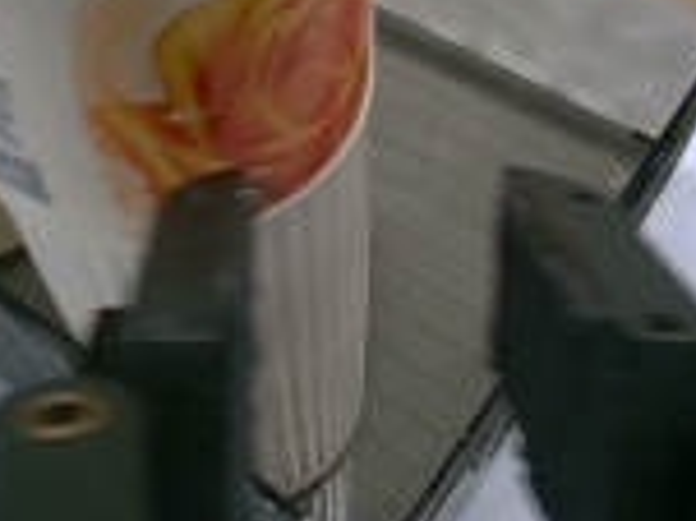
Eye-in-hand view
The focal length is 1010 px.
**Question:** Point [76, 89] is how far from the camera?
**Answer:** Its depth is about 0.11 meters.

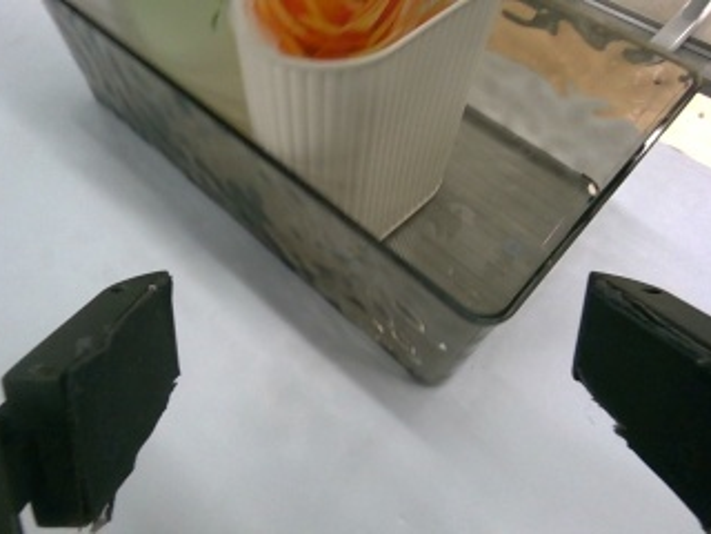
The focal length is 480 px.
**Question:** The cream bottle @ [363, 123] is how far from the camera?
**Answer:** Its depth is about 0.15 meters.

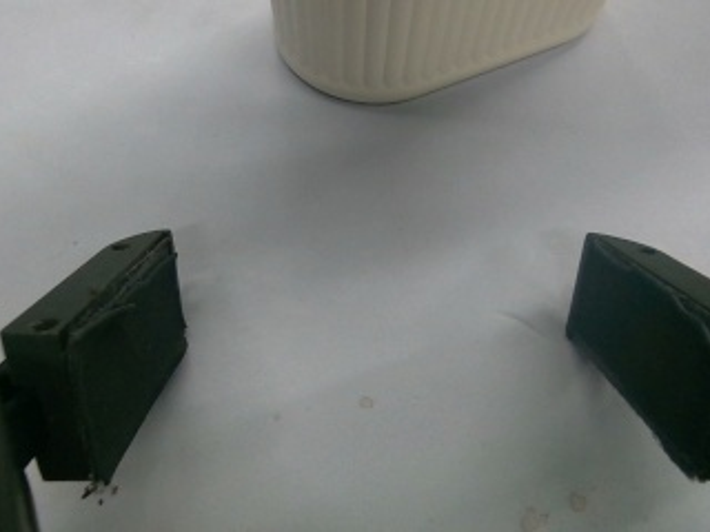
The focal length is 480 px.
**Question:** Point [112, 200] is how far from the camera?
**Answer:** Its depth is about 0.11 meters.

